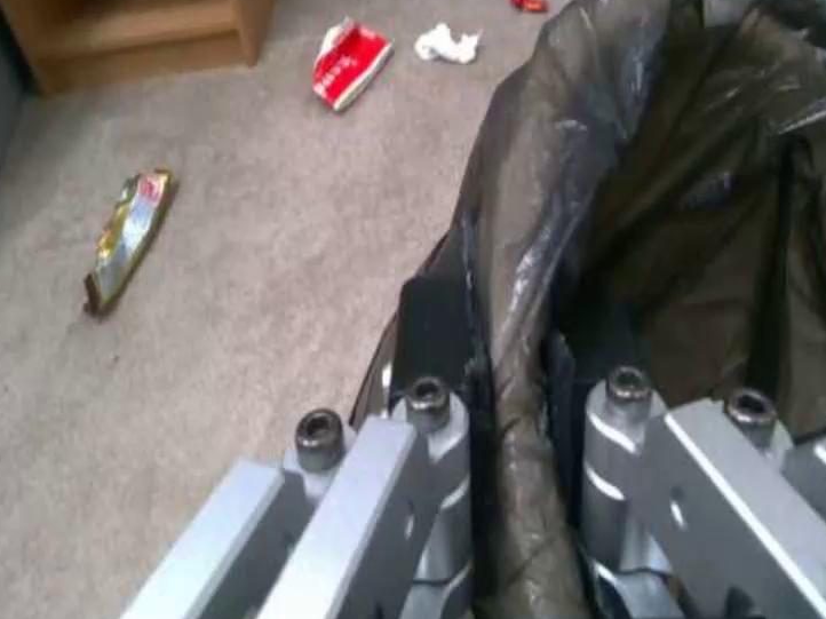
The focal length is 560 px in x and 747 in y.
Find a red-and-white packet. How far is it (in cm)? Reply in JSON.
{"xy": [350, 62], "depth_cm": 94.9}
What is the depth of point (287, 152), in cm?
87.2
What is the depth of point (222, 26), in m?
1.011
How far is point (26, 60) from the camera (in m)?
0.989
